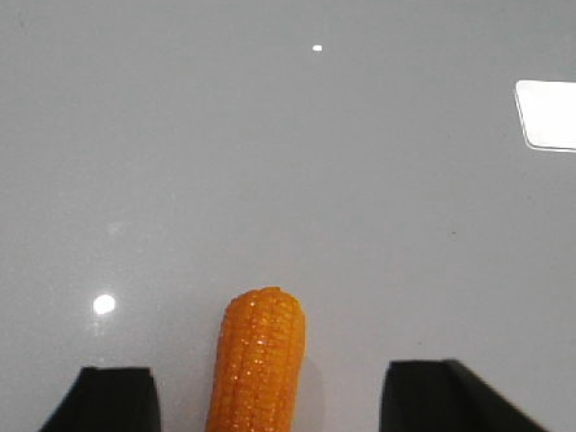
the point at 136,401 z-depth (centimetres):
10
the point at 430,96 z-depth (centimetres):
49
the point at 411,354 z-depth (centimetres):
36
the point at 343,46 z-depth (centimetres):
53
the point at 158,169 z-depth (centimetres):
43
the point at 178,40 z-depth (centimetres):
52
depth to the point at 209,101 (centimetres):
48
